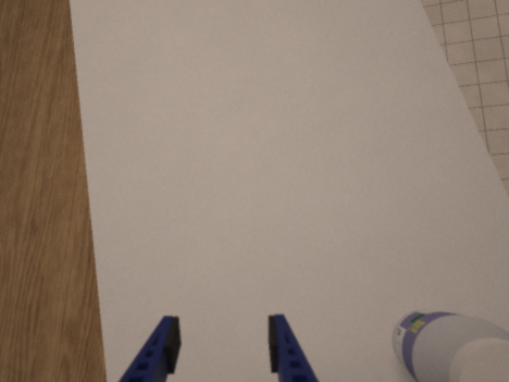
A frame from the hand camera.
**Question:** Where does the spot at (111, 25) lie vertically with respect to the gripper's line of approach, according to the wrist camera in centimeters? A rough figure will do.
**Answer:** Should be 15cm up.

**Question:** Along the gripper's forward direction, how far do the fingertips have left to the spot at (181, 7) in centimeters? A rough figure will do.
**Answer:** About 27cm along the axis.

**Question:** How far does the bottle lie from the point of view of this shot in centimeters? A rough figure will do.
**Answer:** I'd estimate 12cm.

